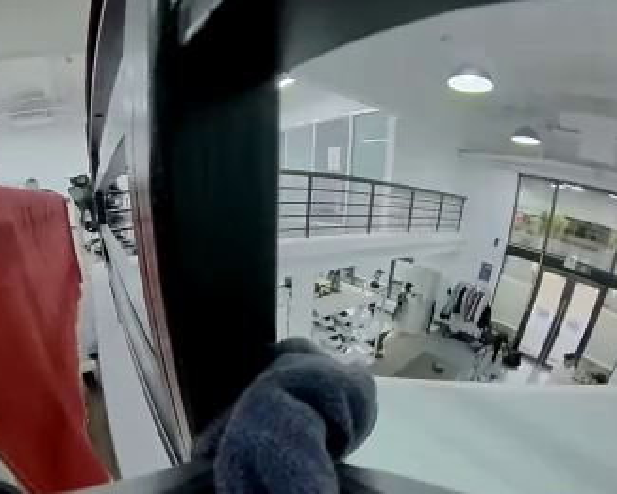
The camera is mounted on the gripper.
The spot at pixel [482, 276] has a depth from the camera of 6591 millimeters.
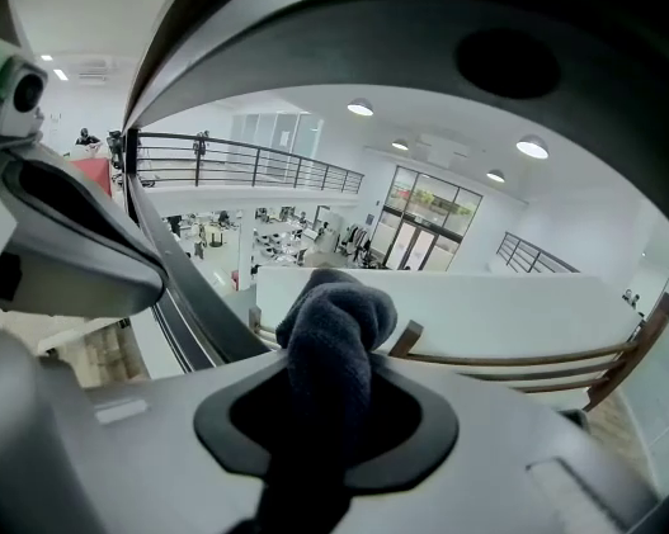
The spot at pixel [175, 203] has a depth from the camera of 2409 millimeters.
